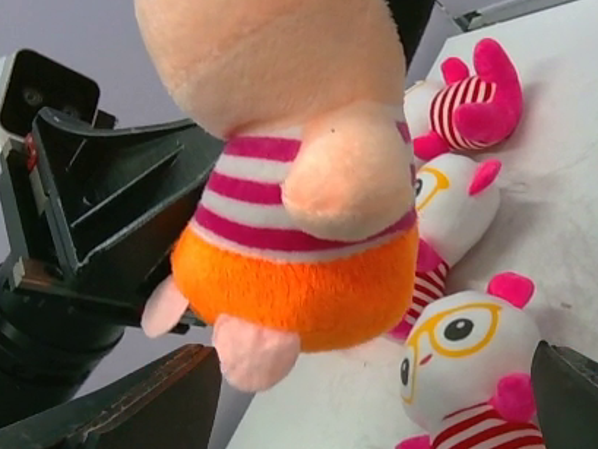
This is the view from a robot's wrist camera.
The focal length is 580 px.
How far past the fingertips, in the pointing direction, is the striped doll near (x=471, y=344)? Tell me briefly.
To be level with the striped doll near (x=471, y=344), the gripper must still advance 5.4 in.
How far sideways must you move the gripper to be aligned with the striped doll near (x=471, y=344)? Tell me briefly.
Measured left/right from the fingertips, the striped doll near (x=471, y=344) sits 2.7 in to the right.
